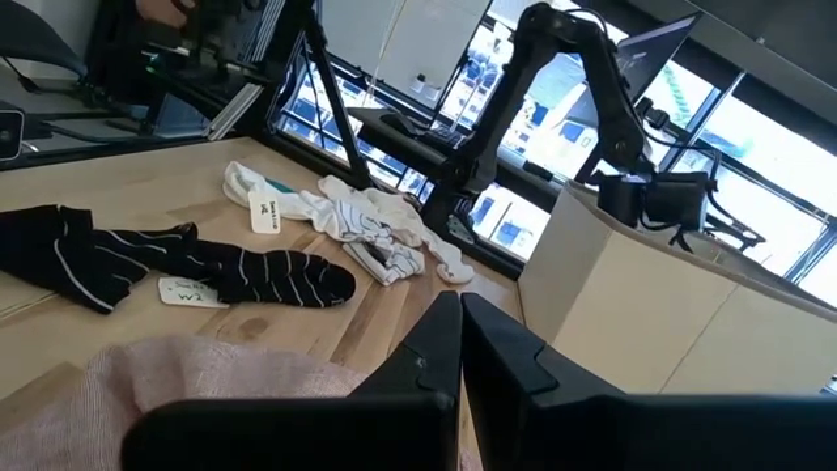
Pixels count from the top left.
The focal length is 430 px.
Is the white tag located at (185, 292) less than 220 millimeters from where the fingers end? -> no
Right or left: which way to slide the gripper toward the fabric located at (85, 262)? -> left
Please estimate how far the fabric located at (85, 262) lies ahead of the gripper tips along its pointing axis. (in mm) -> about 179 millimeters
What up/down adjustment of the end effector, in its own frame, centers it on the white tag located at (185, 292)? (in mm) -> 102 millimeters down
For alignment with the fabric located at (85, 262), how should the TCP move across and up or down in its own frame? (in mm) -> 257 millimeters left, 67 millimeters down
